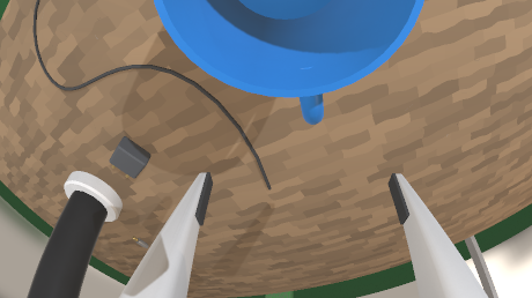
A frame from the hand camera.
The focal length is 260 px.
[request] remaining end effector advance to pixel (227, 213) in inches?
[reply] 3.3
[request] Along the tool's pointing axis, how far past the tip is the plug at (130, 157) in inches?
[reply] 2.6
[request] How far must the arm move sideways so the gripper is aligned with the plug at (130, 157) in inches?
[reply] left by 6.3
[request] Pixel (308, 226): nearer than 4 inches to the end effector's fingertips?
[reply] No
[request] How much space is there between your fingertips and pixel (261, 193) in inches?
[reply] 6.1
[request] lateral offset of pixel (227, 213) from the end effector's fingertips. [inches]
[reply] left by 3.2
